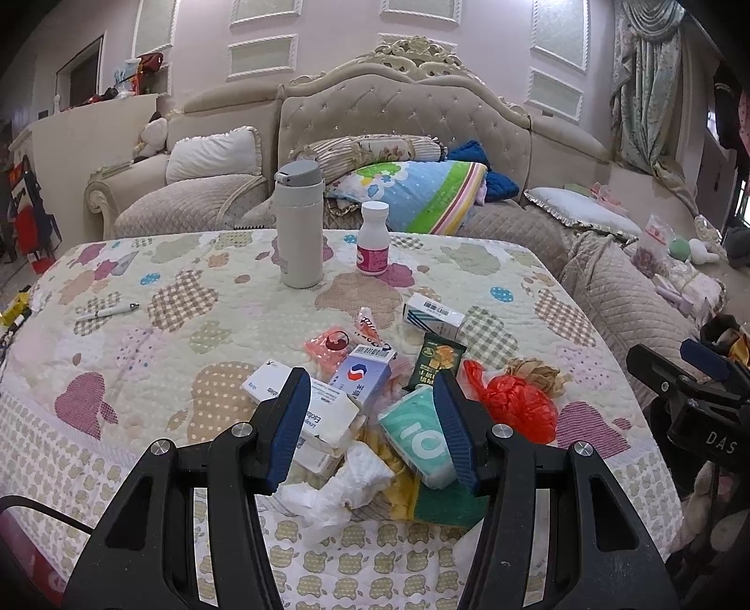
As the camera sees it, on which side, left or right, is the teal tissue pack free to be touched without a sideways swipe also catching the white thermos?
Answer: right
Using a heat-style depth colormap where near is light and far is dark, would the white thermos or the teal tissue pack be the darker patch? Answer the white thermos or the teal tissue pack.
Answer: the white thermos
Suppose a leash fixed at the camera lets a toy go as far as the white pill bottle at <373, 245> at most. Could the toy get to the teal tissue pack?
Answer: yes
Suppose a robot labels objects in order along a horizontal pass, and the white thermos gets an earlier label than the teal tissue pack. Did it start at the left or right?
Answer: left
